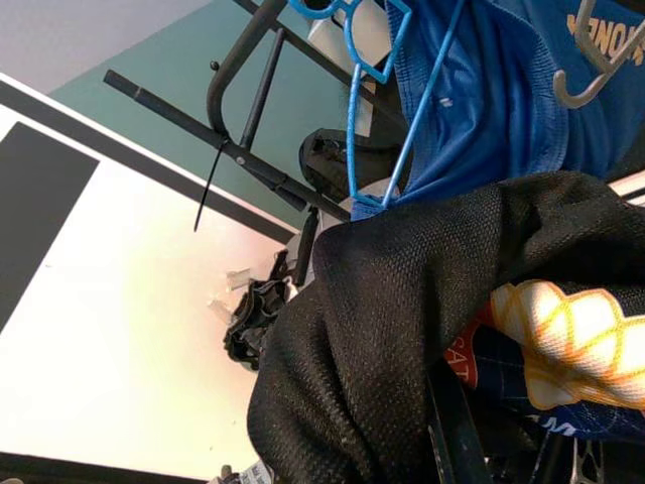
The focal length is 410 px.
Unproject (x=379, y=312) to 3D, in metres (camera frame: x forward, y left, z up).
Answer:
(0.075, -0.011, -0.014)

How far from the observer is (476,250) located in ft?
0.280

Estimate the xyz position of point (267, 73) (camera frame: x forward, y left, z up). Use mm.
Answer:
(674, 89, 268)

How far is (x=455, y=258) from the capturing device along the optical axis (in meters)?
0.084

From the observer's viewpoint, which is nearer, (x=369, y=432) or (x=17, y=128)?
(x=369, y=432)

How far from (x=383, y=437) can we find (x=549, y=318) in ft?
0.196

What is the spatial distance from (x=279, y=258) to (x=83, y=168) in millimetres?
616

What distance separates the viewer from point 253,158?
0.595m

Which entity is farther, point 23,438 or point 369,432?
point 23,438

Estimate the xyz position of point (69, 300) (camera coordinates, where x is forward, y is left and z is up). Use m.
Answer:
(1.002, 0.624, -0.164)

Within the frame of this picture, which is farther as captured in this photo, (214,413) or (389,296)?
(214,413)

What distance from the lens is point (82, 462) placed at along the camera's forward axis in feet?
3.012

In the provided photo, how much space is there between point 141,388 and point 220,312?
0.931 ft

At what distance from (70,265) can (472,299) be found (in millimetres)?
1159

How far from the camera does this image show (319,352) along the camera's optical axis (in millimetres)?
75

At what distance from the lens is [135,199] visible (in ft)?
3.870

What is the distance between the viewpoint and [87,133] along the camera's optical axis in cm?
115.8

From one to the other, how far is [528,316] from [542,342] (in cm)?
1.1

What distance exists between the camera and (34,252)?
3.257 feet

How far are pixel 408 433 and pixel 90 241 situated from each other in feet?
3.877

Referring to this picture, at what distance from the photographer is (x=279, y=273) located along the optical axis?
4.183 feet
